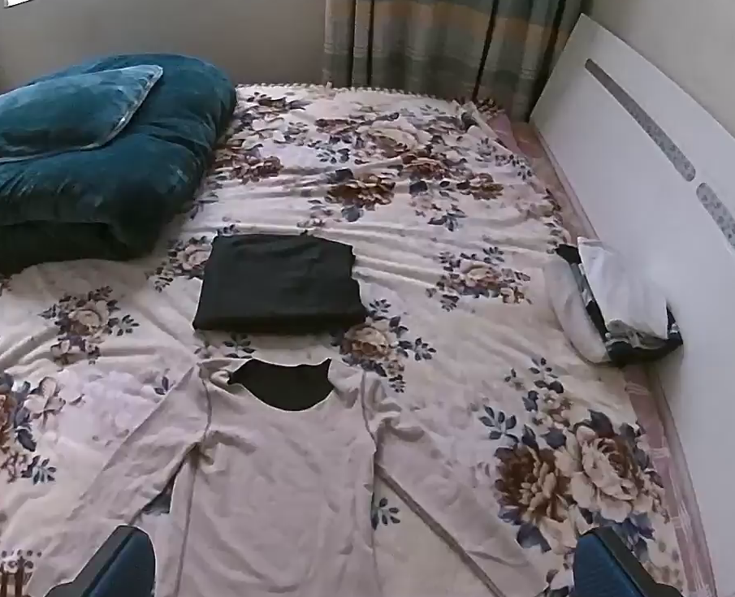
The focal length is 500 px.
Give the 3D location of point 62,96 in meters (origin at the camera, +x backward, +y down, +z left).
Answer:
(-1.071, -0.577, 0.793)

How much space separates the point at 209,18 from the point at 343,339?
1.492 meters

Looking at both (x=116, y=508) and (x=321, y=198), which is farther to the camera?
(x=321, y=198)

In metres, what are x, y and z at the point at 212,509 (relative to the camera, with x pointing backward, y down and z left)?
(-0.676, 0.311, 0.236)

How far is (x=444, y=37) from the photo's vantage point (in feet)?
5.513

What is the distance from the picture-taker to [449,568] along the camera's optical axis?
0.646 meters

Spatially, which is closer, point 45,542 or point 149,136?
point 45,542

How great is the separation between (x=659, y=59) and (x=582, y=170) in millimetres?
435

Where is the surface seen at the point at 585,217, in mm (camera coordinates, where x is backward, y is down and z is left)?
(-1315, -249, -612)

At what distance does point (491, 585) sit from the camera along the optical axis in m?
0.629

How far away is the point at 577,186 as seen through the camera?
140.0 centimetres

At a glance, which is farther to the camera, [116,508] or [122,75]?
[122,75]

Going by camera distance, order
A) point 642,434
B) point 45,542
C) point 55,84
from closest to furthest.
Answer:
point 45,542
point 642,434
point 55,84

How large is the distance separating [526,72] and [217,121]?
44.82 inches

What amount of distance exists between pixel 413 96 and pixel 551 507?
4.659 feet

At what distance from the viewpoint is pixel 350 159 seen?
1327mm

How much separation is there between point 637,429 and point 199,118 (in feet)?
4.117

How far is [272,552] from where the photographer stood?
0.637m

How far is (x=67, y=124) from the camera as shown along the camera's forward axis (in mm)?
1012

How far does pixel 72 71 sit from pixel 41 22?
67.8 centimetres

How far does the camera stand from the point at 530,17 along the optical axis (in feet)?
5.059

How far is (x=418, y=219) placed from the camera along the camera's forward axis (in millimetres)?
1177

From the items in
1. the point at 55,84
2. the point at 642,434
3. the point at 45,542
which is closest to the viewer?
the point at 45,542
